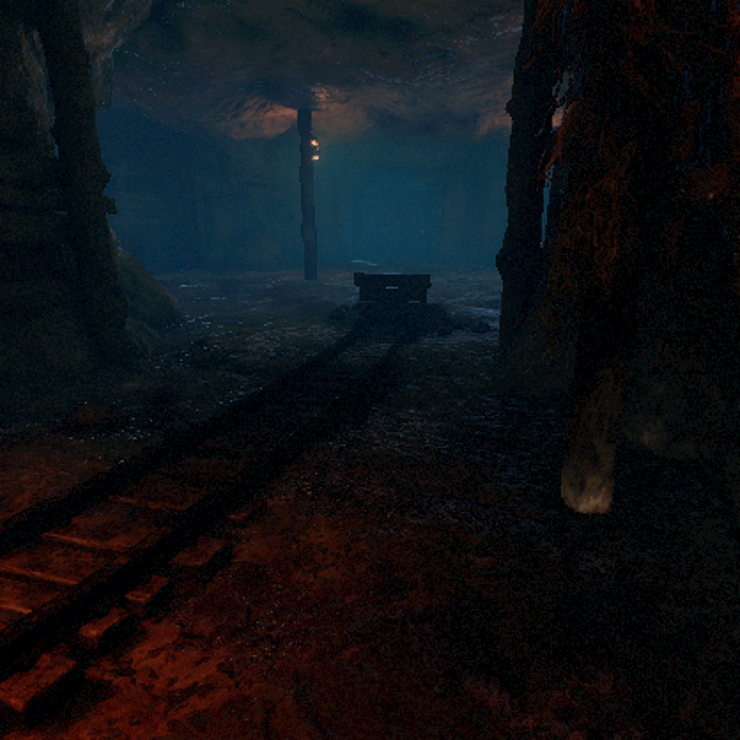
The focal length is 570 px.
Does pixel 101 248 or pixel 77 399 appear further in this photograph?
pixel 101 248

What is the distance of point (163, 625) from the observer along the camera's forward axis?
2332 millimetres

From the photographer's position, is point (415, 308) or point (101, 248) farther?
point (415, 308)

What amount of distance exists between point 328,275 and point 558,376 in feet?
49.1

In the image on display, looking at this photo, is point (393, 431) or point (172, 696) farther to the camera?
point (393, 431)

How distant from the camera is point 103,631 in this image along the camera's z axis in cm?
211

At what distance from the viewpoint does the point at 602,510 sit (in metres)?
3.07

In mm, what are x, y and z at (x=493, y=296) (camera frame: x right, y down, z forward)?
(2971, -1716, 13407)

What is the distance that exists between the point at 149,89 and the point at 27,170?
432 inches

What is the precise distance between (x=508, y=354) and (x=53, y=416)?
4022 mm

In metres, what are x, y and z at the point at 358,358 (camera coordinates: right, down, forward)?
(-0.11, -0.11, 6.51)

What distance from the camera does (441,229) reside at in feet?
90.1

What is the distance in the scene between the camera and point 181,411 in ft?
16.4

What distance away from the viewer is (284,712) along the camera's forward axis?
6.14 feet

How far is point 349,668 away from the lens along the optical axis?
2.07 meters

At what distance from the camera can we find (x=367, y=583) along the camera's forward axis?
2.48 m

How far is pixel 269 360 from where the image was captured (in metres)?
6.48

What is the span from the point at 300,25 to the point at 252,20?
782 mm

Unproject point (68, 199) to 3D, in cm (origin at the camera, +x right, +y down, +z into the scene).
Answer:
(-274, -155, 563)

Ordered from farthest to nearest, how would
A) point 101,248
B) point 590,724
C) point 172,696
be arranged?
point 101,248
point 172,696
point 590,724

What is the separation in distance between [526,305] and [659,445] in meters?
2.03

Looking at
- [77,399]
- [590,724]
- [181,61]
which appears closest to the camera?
[590,724]

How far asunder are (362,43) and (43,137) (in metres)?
7.01
